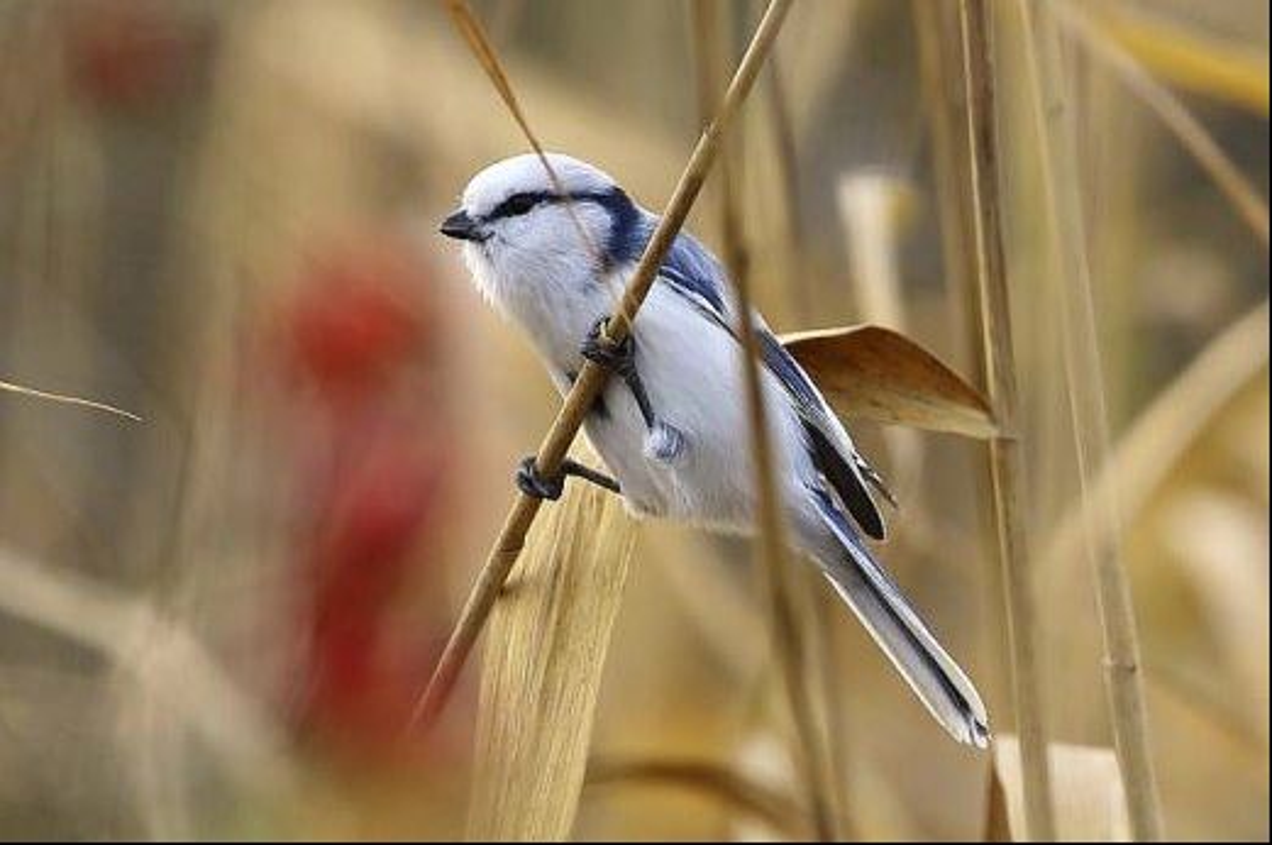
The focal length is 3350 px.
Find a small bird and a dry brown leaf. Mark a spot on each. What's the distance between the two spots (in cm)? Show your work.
Small bird: at (687, 394), depth: about 55.1 cm
Dry brown leaf: at (889, 379), depth: about 48.8 cm
Gap across the image: about 2.9 cm
Depth gap = 55.1 - 48.8 = 6.3 cm
Straight-line distance = sqrt(gap across the image^2 + depth gap^2) = sqrt(2.9^2 + 6.3^2) = 6.9 cm
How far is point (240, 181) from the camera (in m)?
0.65
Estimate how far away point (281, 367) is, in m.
0.58
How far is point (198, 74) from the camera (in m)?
0.72
